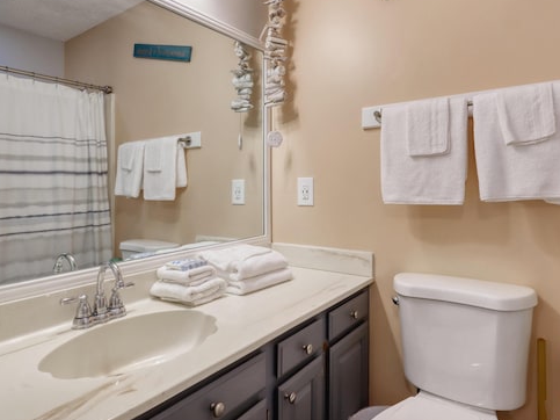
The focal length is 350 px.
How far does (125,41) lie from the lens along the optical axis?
49.7 inches

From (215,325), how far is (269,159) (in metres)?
1.01

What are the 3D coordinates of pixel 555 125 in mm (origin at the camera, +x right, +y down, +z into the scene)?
(822, -252, 1041)

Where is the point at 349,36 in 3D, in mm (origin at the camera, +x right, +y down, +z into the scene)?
(308, -772, 1520)

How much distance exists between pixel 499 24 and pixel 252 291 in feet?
4.25

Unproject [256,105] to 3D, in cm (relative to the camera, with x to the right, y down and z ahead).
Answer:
(-12, -55, 181)

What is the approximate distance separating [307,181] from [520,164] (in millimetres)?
848

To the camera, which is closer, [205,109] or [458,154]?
[458,154]

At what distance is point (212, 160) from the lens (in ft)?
5.46

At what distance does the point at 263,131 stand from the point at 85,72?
2.93ft

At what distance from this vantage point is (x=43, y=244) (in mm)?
1053

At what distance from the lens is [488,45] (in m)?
1.22

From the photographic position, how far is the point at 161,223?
1426 mm

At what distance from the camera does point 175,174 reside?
1.52 metres

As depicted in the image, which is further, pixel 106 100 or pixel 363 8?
pixel 363 8

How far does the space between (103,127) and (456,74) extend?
51.3 inches

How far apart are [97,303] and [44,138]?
535 millimetres

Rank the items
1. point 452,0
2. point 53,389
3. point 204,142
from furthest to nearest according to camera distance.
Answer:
point 204,142, point 452,0, point 53,389

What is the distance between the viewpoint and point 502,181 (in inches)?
44.7

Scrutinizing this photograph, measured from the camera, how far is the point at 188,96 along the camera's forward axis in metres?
1.54

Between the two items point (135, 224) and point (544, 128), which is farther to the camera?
point (135, 224)

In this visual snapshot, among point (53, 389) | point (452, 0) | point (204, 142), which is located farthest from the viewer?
point (204, 142)

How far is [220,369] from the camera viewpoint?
2.68 ft
